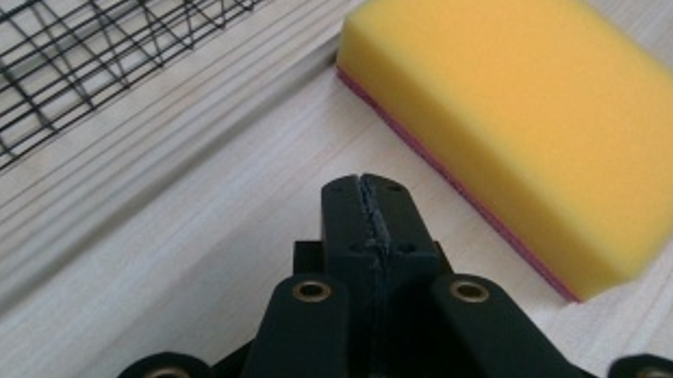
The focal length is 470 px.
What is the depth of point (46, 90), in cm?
15.6
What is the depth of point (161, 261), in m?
0.139
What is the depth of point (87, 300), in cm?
13.3
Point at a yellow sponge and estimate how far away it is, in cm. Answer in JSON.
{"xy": [578, 144], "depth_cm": 13.5}
